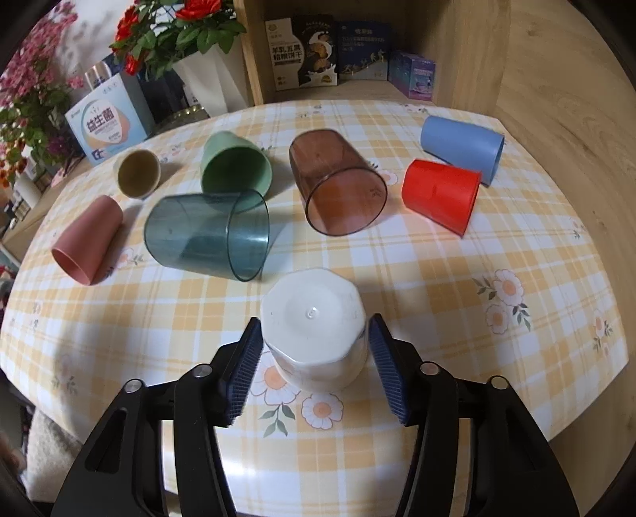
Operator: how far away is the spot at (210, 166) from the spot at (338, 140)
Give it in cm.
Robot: about 12.8 cm
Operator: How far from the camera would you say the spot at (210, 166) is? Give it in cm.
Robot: about 21.7 cm
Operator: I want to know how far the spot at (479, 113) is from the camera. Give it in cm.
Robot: about 39.3 cm
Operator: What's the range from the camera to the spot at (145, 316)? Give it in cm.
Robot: about 18.4 cm
